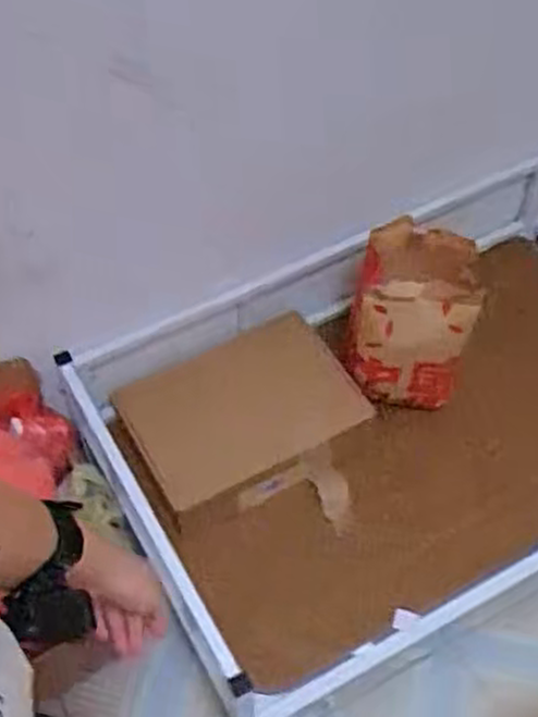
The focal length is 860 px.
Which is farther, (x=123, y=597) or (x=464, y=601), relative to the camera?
(x=464, y=601)

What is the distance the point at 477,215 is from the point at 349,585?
643mm

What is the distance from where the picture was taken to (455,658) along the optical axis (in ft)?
4.337

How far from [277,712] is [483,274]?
0.752 meters

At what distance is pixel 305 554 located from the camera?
4.265ft

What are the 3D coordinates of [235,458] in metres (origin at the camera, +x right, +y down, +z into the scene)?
(-0.070, 0.209, 1.783)

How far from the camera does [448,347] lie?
1.233 m

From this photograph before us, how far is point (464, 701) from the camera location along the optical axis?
4.243 feet

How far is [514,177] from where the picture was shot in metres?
1.391

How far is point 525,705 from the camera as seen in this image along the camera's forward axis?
1.287 metres

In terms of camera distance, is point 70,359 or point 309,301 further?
point 309,301

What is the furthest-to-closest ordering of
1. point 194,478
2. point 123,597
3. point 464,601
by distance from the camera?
point 194,478
point 464,601
point 123,597

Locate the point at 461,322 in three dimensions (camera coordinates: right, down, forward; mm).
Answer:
(265, -49, 1202)

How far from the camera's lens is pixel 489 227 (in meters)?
1.500

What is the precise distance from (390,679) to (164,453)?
710 millimetres

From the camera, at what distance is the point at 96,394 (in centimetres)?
132.1

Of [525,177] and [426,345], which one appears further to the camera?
[525,177]

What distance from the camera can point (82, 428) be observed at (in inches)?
49.47

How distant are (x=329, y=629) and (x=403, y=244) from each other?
589mm

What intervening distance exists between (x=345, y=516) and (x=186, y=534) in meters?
0.246

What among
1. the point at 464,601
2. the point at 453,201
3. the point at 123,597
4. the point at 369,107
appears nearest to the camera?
the point at 123,597

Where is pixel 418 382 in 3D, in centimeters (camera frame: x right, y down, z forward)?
(22.2, 3.6, 128.3)

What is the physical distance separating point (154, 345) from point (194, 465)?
558 mm
